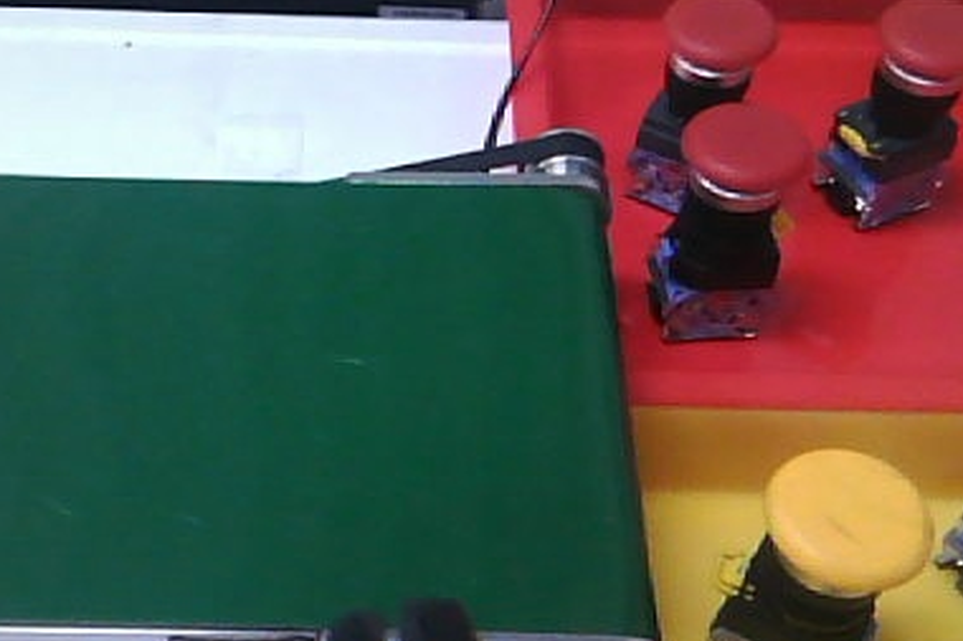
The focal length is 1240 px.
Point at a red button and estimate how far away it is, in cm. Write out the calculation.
Pixel: (718, 29)
Opposite edges: (667, 31), (776, 31)
Apparent size = 776 - 667 = 109 px
Actual size ≈ 3.5 cm
Depth = focal length × actual size / apparent size = 1240 × 3.5 / 109 = 39.8 cm
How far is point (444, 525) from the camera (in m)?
0.30
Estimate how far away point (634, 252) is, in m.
0.45
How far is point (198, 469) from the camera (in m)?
0.31
